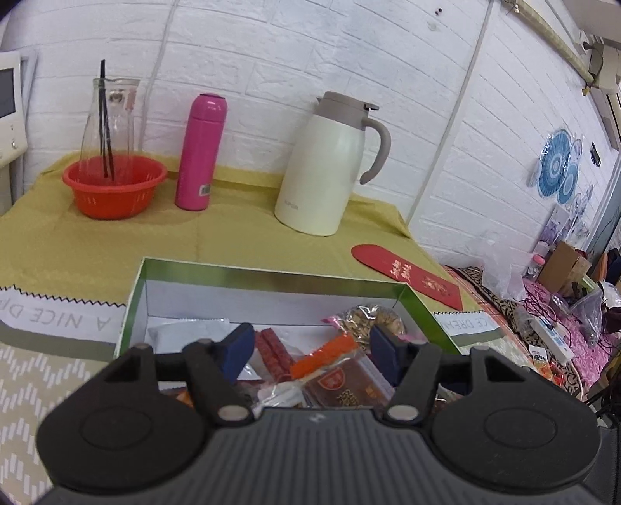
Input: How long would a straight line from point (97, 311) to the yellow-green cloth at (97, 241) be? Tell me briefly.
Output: My estimate is 13.2 centimeters.
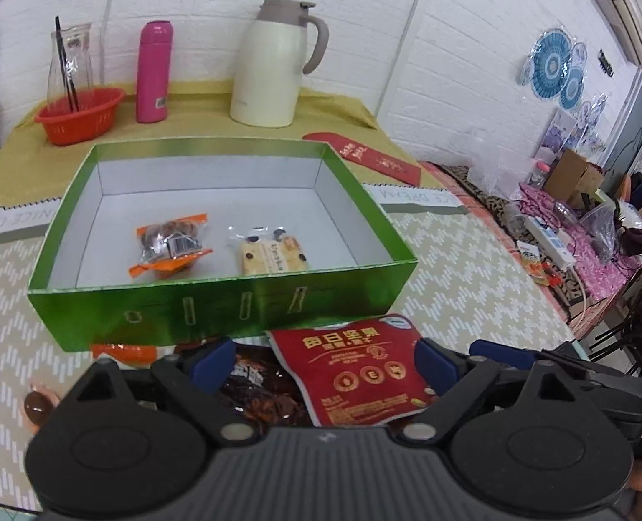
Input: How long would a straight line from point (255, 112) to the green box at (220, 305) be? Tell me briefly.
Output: My estimate is 45.5 centimeters.
